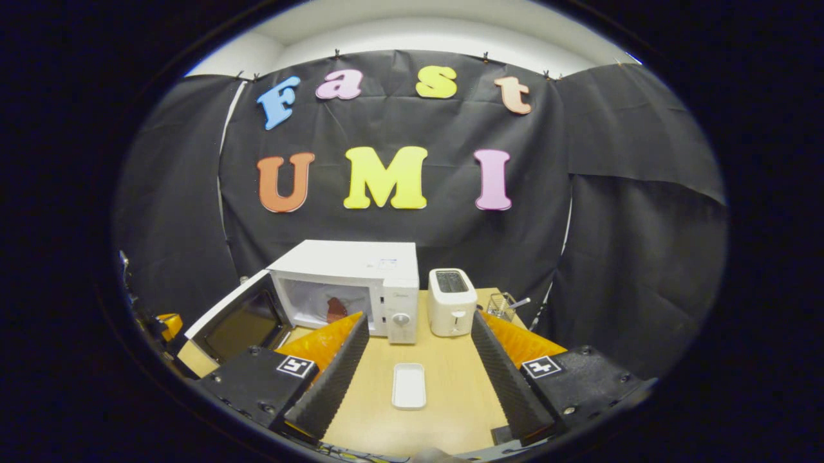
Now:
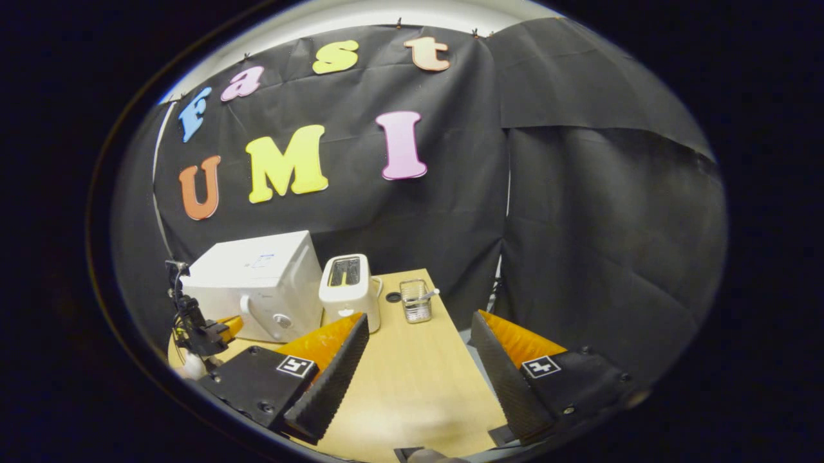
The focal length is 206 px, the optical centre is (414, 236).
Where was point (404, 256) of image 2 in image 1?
[480, 275]
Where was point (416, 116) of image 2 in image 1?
[506, 156]
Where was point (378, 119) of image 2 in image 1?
[476, 154]
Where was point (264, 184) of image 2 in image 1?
[362, 193]
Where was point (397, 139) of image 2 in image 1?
[490, 175]
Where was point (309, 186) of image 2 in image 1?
[408, 202]
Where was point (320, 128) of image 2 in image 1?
[424, 152]
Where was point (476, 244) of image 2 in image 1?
[536, 270]
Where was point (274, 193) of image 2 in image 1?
[372, 203]
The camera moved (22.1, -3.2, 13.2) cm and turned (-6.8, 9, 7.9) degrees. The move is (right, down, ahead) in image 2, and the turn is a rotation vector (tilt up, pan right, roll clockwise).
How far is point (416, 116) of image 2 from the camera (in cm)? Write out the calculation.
In image 1: (506, 156)
Lens distortion: too large to triangulate
Estimated depth ≈ 68.8 cm
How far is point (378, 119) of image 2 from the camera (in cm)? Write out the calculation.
In image 1: (476, 154)
Lens distortion: too large to triangulate
Estimated depth ≈ 67.4 cm
